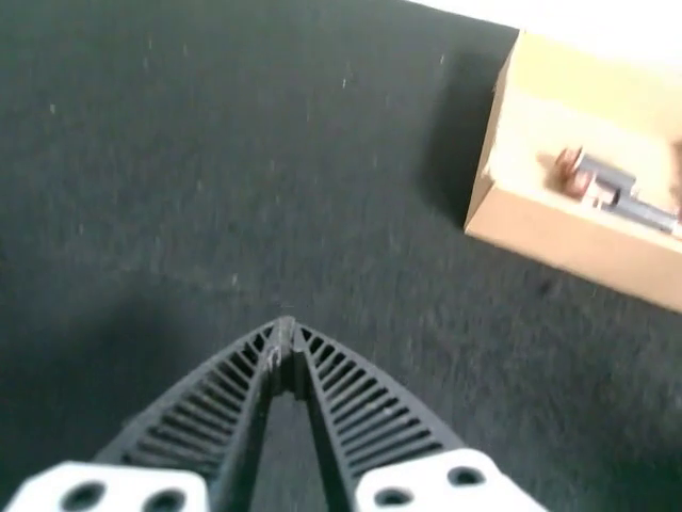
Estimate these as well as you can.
Depth to pixel (313, 145), please.
26.0 cm.
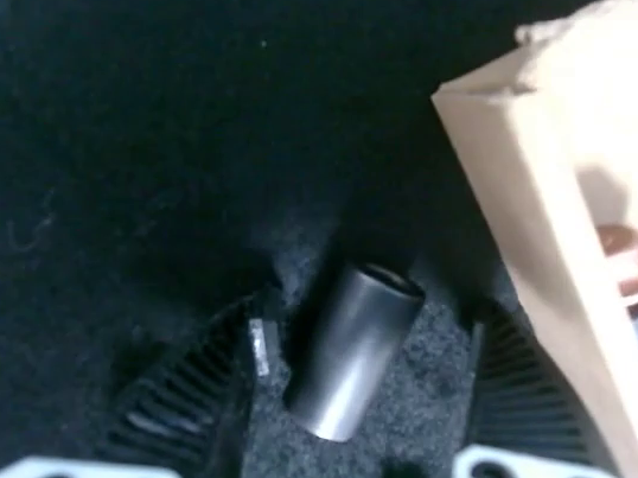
Depth to pixel (268, 228), please.
12.0 cm.
